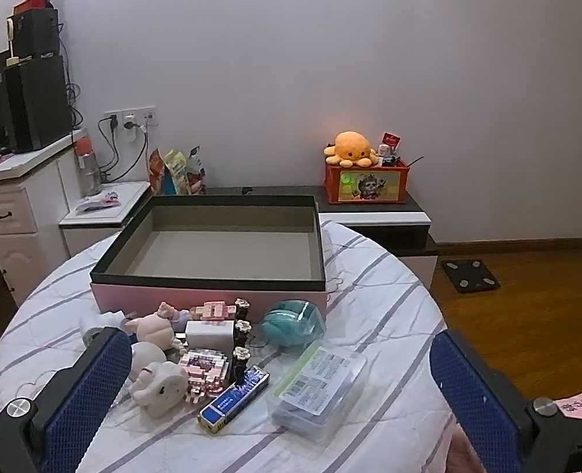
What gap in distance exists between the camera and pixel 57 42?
1103 millimetres

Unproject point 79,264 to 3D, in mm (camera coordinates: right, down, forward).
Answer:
(-326, 44, 482)

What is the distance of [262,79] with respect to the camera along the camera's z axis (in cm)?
136.1

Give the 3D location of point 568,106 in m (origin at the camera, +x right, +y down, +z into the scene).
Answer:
(1.530, -0.700, 1.420)

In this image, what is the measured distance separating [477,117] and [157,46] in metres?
1.472

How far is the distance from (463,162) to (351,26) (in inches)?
32.59

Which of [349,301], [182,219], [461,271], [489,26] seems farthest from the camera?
[461,271]

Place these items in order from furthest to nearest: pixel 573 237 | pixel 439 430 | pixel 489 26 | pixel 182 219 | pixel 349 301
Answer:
pixel 573 237
pixel 489 26
pixel 182 219
pixel 349 301
pixel 439 430

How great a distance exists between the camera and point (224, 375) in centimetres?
30.8

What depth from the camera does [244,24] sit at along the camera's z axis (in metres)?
1.244

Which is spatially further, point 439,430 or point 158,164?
point 158,164

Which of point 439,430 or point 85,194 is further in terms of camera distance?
point 85,194

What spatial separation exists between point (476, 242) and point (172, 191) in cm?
156.8

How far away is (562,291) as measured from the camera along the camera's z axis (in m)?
1.489

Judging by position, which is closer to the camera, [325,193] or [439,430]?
[439,430]

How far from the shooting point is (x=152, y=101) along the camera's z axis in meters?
1.367

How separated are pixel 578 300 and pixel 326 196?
147.3 cm

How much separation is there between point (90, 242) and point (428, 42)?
163.1 centimetres

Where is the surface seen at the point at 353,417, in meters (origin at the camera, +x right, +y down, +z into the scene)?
(0.056, 0.159, 0.282)

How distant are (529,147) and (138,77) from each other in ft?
6.326

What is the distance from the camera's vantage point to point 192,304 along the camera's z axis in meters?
0.383

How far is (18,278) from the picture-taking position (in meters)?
1.140

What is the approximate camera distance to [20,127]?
1042 millimetres
